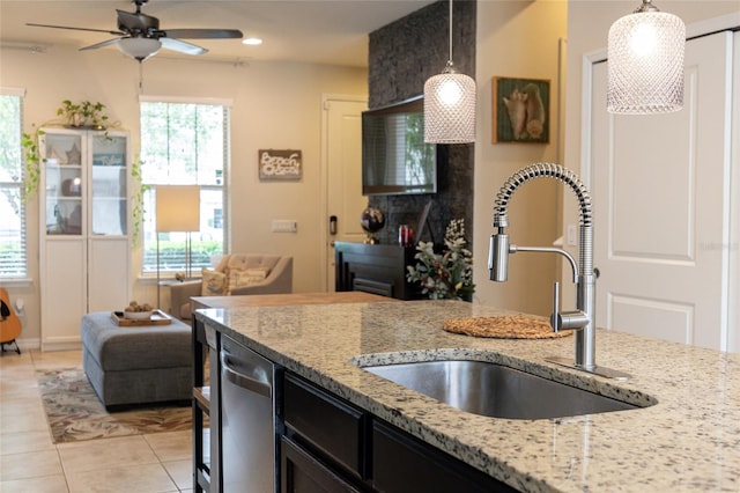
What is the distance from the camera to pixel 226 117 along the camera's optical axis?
8.02m

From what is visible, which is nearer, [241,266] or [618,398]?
[618,398]

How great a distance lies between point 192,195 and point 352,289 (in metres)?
1.87

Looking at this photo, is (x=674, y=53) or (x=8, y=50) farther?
(x=8, y=50)

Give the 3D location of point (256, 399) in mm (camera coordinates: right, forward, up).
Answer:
(-308, 2164, -415)

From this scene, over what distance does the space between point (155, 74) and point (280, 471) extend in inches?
252

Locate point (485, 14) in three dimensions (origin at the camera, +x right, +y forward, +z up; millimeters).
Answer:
(791, 5496, 1594)

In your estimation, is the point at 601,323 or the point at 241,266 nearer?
the point at 601,323

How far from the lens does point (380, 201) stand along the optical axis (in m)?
6.95

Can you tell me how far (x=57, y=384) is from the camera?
5652 millimetres

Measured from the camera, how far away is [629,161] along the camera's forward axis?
4094mm

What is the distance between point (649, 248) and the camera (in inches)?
157

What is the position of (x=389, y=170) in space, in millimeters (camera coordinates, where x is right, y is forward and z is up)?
(154, 6445, 611)

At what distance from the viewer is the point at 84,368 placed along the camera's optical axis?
580 cm

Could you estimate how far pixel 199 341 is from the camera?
310cm

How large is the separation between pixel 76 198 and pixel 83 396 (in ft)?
8.02

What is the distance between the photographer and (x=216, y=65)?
26.0 feet

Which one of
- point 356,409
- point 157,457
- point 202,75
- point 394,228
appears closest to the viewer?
point 356,409

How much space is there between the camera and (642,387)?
1.53 m

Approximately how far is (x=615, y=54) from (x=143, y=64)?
21.5 ft

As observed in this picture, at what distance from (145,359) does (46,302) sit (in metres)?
2.69

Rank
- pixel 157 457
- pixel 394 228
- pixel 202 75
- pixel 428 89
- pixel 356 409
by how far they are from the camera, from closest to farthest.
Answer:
pixel 356 409
pixel 428 89
pixel 157 457
pixel 394 228
pixel 202 75

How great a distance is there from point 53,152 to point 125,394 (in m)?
3.11
